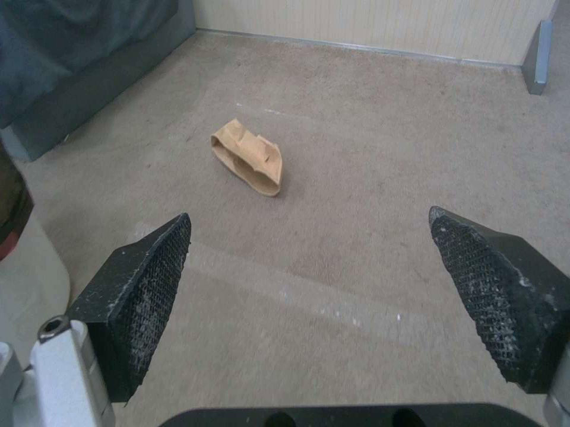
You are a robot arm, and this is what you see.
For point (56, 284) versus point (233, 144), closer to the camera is point (56, 284).
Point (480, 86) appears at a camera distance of 0.86 m.
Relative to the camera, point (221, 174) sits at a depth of 0.67 m.
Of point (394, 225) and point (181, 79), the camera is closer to point (394, 225).
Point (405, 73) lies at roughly 0.92 m from the camera.
